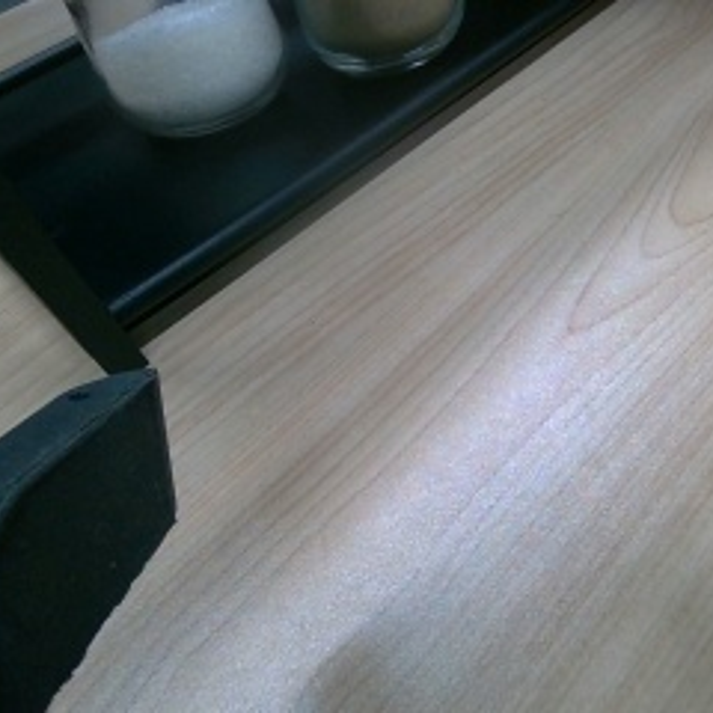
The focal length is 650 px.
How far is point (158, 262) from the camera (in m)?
0.177
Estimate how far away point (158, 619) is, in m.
0.125
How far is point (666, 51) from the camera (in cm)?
22.6
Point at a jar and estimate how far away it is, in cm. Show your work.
Location: (182, 51)
Edges: (96, 68), (280, 68)
Apparent size = 280 − 96 = 184 px
Actual size ≈ 5.9 cm
Distance = focal length × actual size / apparent size = 650 × 5.9 / 184 = 20.8 cm
